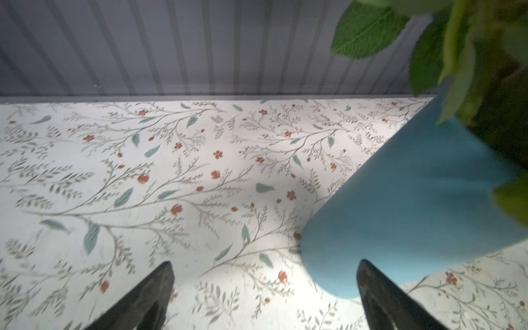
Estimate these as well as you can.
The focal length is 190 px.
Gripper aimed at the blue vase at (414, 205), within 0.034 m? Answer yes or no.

No

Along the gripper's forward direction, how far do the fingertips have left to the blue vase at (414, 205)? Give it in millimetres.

Around 19 mm

